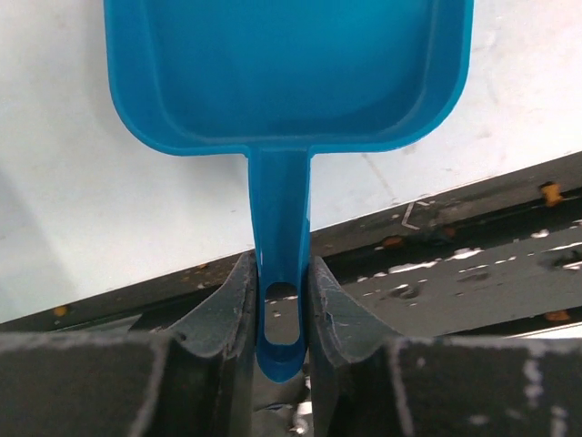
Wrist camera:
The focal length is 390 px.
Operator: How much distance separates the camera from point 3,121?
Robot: Roughly 18.0 centimetres from the viewpoint.
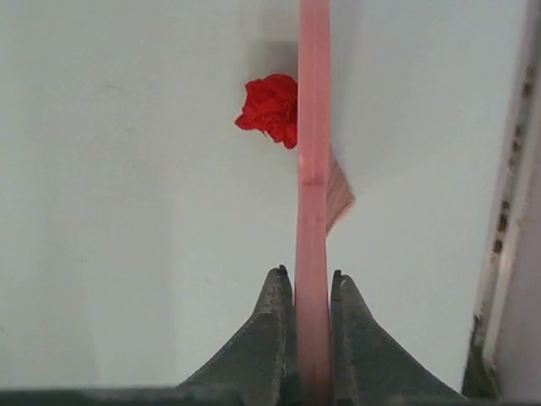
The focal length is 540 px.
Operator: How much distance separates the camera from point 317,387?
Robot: Roughly 8.1 centimetres from the viewpoint.
